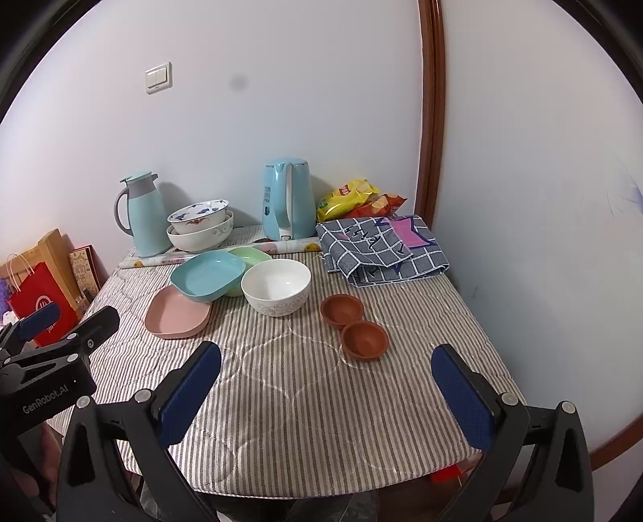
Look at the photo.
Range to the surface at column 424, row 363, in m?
around 0.346 metres
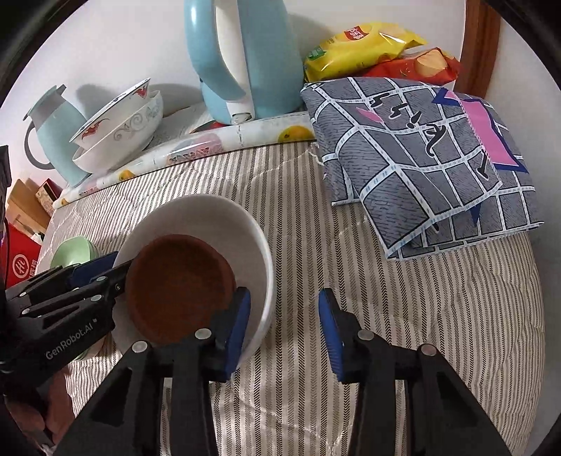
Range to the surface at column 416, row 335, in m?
around 0.129 metres
